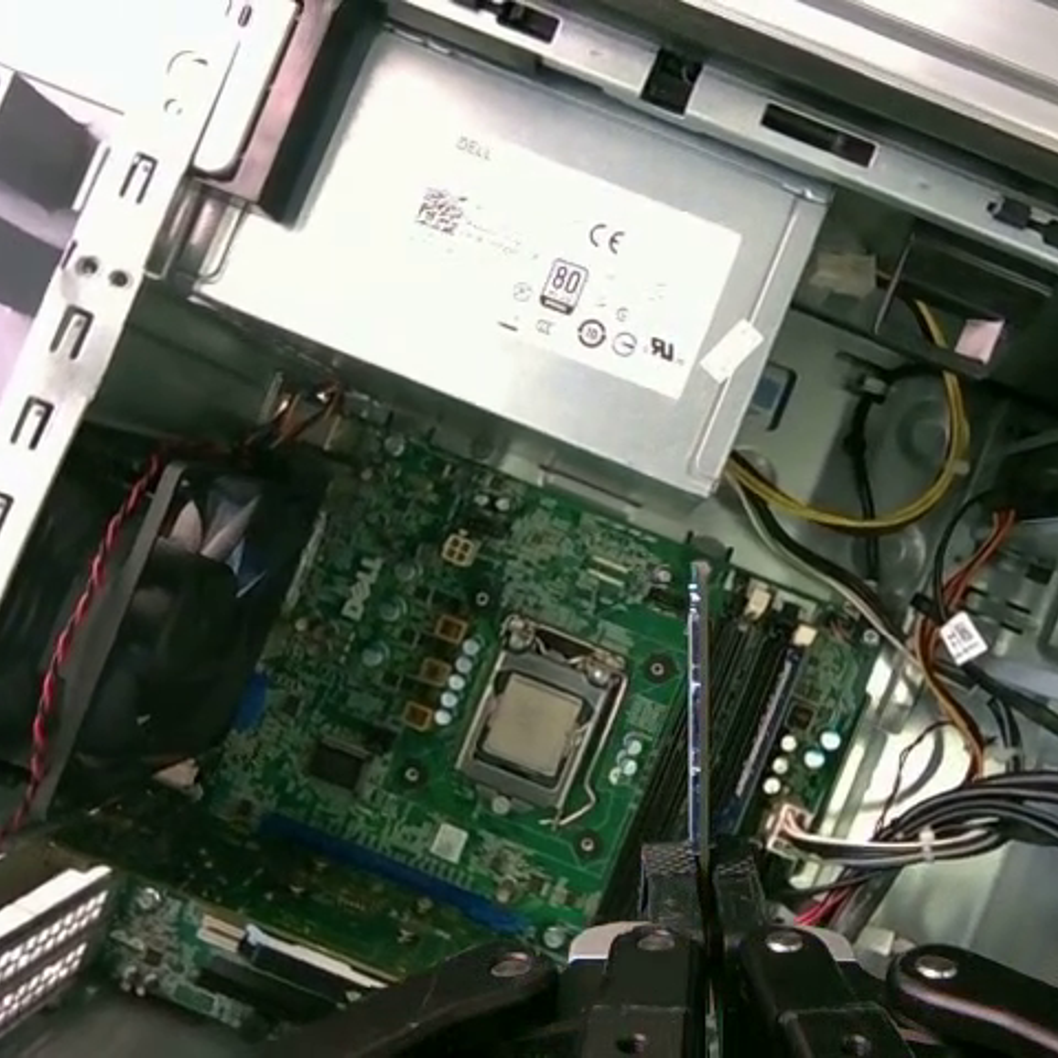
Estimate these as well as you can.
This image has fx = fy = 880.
To grasp the CPU socket, what opening width is needed, in centimetres? Just the number. Answer: 4.7
What depth does the camera see the CPU socket at, in centimetres? Just the number. Answer: 34.1
